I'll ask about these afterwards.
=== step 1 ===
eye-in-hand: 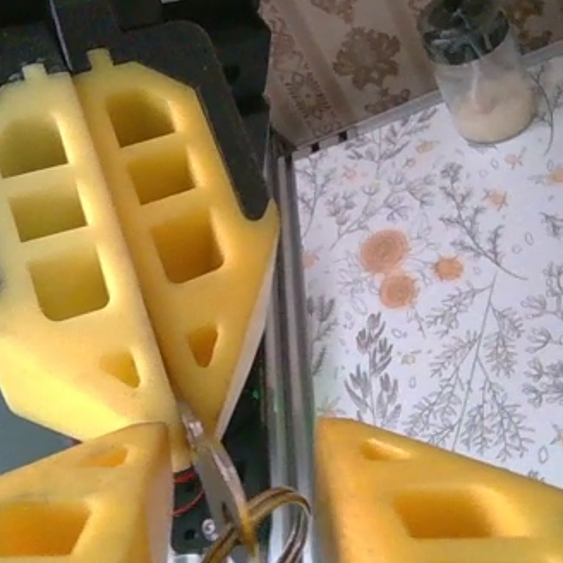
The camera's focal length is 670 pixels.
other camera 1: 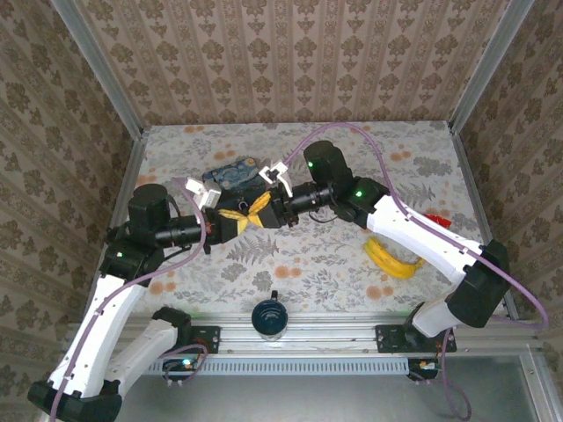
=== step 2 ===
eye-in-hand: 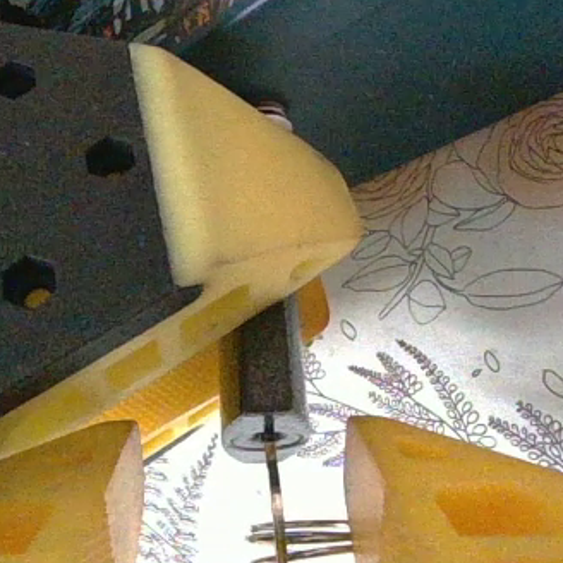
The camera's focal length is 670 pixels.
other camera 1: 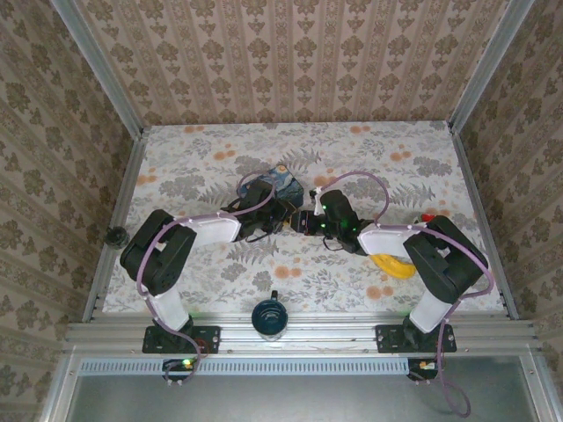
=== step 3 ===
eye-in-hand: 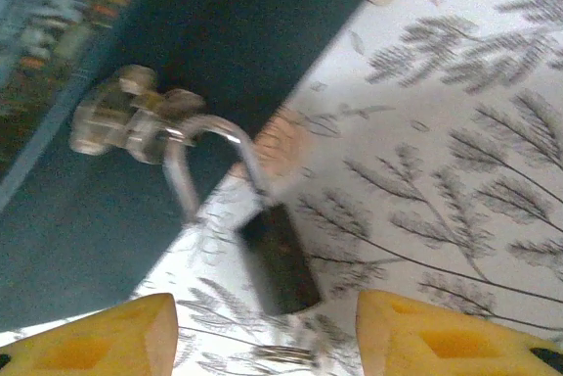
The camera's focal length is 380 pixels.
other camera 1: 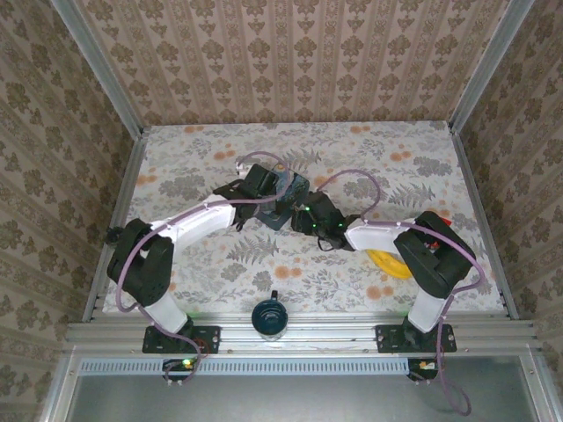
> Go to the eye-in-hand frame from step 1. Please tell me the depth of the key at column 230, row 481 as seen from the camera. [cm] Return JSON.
{"estimate_cm": 8.2}
